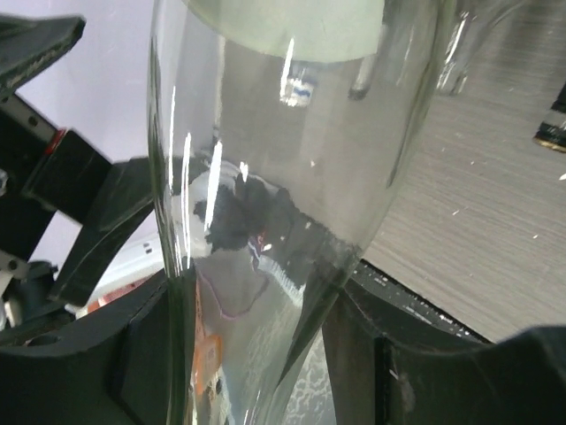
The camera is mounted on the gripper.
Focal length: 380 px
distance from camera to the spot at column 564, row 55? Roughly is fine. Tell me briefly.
The distance from the camera to the spot at column 564, row 55 is 0.36 m.
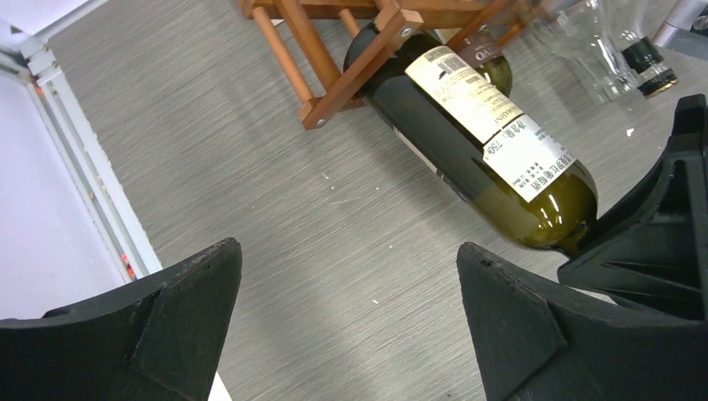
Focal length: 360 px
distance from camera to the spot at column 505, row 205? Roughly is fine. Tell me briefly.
The distance from the camera to the spot at column 505, row 205 is 0.24 m.
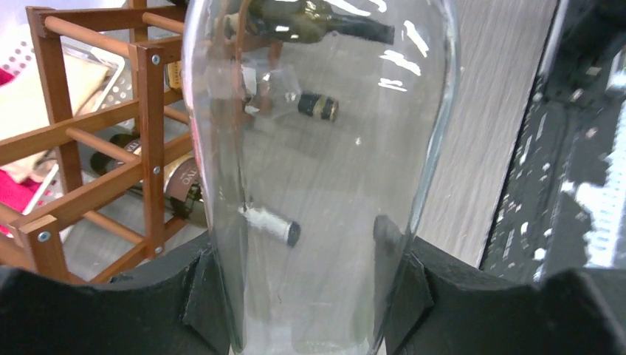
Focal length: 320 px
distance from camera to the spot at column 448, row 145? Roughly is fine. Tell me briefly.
The distance from the camera to the spot at column 448, row 145 is 0.44 m.
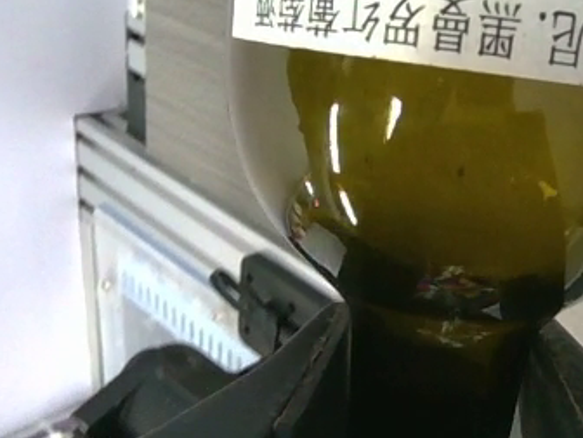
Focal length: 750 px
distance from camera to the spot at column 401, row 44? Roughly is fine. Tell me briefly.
The distance from the camera to the spot at column 401, row 44 is 0.08 m.
